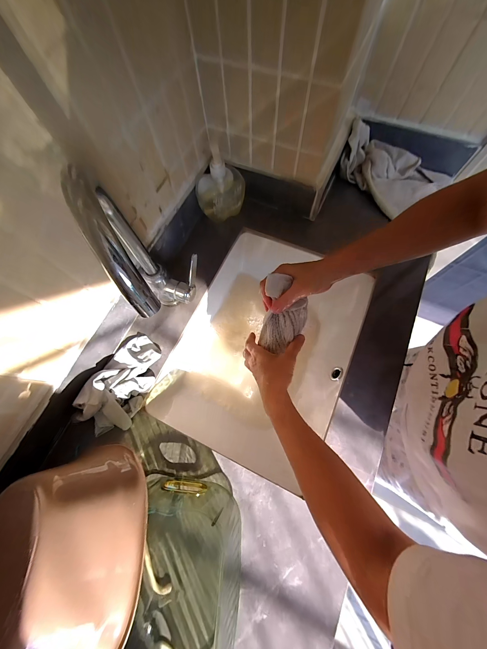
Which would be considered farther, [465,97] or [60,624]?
[465,97]

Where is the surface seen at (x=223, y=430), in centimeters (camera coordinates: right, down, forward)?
(-4.3, 22.2, 50.2)

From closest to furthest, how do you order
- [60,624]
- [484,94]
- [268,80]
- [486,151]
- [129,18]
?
1. [60,624]
2. [129,18]
3. [268,80]
4. [484,94]
5. [486,151]

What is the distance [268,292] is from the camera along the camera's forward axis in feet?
1.226

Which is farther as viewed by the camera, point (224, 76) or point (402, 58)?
point (402, 58)

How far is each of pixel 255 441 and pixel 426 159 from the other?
2.556 ft

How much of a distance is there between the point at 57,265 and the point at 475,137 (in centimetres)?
84.2

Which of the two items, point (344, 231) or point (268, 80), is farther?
point (344, 231)

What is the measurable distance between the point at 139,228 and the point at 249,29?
12.64 inches

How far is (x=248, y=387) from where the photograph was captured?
0.544m

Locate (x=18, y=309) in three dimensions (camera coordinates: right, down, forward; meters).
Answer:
(-0.277, -0.019, 0.293)

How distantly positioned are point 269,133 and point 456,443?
0.539 metres

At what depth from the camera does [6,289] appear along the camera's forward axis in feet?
0.894

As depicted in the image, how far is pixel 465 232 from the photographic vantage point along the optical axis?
0.313 meters

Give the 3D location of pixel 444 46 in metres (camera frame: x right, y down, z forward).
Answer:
(0.351, -0.485, 0.415)

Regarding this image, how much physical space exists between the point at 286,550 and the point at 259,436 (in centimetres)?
17.4

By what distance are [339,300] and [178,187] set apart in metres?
0.415

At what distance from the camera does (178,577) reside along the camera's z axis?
0.358 metres

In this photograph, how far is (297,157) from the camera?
1.502 ft

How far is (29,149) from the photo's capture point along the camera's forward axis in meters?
0.244

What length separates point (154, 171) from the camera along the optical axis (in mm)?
409

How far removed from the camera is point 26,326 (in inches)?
12.27

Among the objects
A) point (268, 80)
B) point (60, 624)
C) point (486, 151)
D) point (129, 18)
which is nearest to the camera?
point (60, 624)
